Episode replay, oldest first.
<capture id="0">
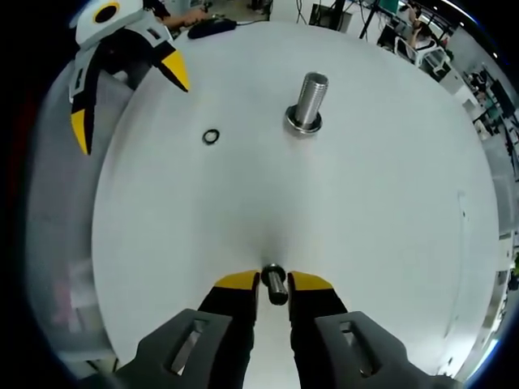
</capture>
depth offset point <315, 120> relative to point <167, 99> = -0.028m.
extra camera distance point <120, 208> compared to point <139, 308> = 0.026m.
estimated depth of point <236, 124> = 0.168m.
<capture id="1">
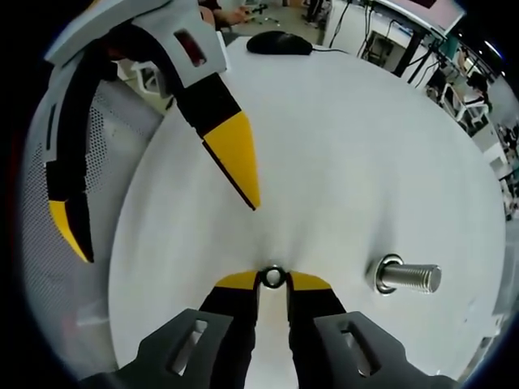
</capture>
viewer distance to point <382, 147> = 0.158m.
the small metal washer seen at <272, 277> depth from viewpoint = 0.121m.
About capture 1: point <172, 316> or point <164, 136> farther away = Point <164, 136>.
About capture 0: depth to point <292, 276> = 0.100m.
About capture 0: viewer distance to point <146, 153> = 0.160m.
